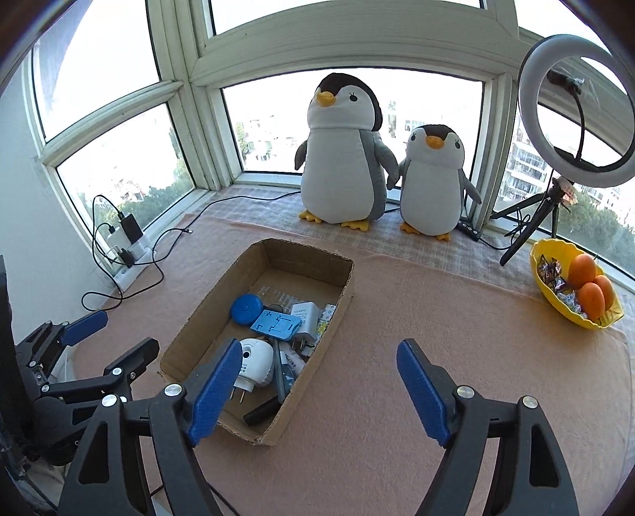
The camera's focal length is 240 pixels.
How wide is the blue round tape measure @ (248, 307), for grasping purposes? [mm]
51 mm

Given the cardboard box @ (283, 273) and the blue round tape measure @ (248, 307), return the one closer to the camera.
the blue round tape measure

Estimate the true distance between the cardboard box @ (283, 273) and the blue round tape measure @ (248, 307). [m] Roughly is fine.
0.09 m

